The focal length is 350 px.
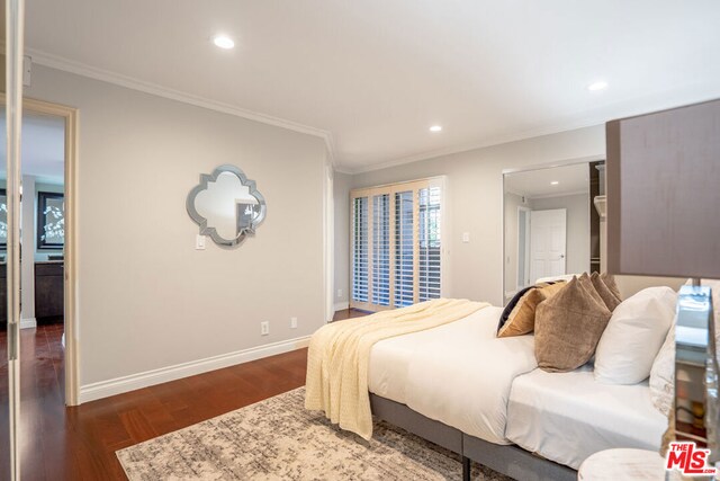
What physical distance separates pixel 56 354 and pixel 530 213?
5546 mm

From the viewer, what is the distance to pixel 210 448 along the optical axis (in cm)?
200

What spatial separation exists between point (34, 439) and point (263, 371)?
61.1 inches

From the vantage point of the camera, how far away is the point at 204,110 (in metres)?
3.21

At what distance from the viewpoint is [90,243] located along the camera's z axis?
263 centimetres

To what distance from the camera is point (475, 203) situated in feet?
14.8

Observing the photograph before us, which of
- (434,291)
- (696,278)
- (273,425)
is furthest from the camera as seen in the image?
(434,291)

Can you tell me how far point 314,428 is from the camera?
2199mm

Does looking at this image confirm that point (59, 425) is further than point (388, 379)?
Yes

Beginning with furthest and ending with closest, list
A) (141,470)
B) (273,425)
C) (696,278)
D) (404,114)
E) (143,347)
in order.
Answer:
(404,114), (143,347), (273,425), (141,470), (696,278)

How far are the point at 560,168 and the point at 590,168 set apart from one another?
277 mm

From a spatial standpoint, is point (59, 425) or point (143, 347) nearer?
point (59, 425)

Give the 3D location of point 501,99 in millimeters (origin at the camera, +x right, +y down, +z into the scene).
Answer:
(1283, -1278, 3174)

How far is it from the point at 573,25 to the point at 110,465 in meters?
3.59

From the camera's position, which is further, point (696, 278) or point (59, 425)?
point (59, 425)

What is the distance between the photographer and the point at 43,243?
579 centimetres

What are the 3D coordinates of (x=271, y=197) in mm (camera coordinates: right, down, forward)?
(-925, -448, 3658)

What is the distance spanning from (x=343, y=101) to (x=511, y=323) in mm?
2357

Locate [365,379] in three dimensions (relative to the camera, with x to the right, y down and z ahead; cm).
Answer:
(3, 78, 198)

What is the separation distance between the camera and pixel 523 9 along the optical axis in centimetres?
195

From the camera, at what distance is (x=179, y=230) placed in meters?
3.06

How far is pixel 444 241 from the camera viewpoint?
15.7 ft

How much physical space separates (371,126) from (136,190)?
7.80 feet
